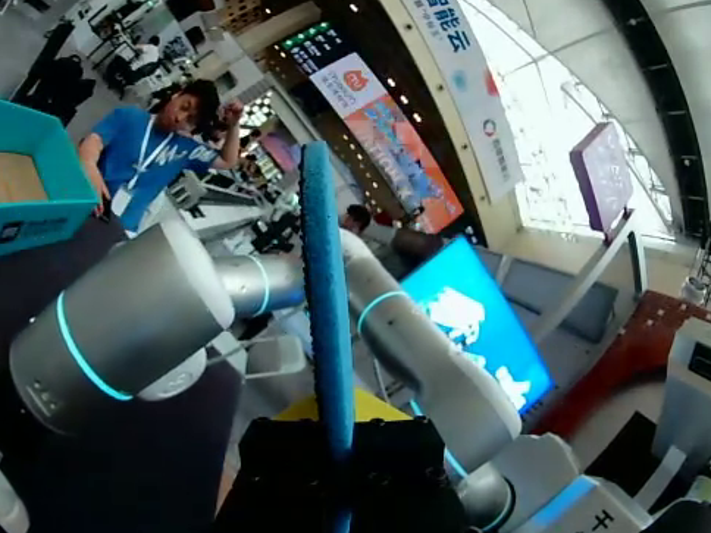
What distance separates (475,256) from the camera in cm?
149.6

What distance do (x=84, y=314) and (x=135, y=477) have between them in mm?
429

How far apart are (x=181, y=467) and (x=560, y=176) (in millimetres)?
7749

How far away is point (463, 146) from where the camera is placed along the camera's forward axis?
656.2 centimetres

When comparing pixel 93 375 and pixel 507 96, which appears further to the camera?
pixel 507 96

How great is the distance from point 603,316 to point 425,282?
199.9 cm

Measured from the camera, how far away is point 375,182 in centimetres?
751.3

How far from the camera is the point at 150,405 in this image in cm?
49.8

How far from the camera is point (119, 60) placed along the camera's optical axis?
282.5cm

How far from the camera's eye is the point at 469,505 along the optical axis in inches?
12.16

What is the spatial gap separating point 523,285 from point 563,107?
4808mm

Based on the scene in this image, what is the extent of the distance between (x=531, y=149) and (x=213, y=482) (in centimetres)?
804.4

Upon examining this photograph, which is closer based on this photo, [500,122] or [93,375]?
[93,375]

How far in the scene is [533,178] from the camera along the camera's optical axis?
6607 millimetres

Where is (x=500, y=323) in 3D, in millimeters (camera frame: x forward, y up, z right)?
(1472, -295, 751)

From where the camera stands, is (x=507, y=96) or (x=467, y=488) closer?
(x=467, y=488)

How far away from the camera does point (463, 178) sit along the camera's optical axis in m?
7.159

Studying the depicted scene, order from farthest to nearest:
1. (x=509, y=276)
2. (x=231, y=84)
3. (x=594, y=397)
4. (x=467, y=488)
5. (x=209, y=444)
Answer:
(x=231, y=84), (x=509, y=276), (x=594, y=397), (x=209, y=444), (x=467, y=488)

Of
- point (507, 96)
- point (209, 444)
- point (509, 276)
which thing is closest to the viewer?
point (209, 444)

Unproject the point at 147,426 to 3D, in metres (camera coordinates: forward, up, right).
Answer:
(0.449, -0.314, -0.405)

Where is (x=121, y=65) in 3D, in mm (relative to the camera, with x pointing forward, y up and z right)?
(2900, 3044, -3482)

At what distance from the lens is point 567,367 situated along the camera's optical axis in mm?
2054

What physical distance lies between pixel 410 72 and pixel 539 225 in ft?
15.908
